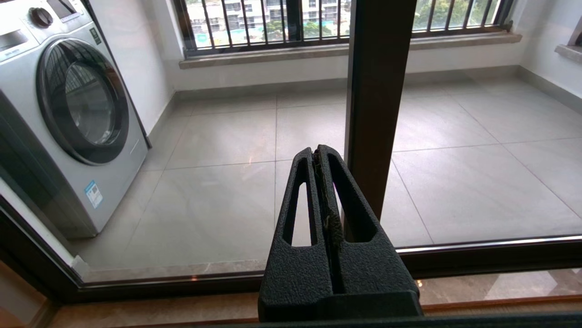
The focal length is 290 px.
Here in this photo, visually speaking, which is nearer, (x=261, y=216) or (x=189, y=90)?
(x=261, y=216)

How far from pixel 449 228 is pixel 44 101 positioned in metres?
1.56

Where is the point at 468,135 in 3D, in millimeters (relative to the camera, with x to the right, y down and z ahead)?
(998, -173, 1655)

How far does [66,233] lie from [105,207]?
0.564 ft

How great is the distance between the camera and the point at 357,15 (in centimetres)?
47.6

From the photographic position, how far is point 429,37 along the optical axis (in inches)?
83.79

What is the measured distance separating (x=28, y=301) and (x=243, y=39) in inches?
71.17

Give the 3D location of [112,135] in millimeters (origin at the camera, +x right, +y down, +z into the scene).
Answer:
(-805, -135, 1295)

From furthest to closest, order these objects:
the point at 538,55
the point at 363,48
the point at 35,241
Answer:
the point at 538,55 > the point at 35,241 > the point at 363,48

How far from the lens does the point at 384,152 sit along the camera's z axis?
0.64m

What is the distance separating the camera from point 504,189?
53.14 inches

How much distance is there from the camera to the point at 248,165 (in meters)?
1.55

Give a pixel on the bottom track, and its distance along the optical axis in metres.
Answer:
[500, 255], 1.016 metres

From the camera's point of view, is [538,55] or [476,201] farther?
[538,55]

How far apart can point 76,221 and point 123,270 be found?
286 millimetres

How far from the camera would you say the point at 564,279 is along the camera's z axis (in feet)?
3.29

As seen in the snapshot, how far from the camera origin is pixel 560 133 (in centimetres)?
163.3

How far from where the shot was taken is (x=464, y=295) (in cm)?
98.5
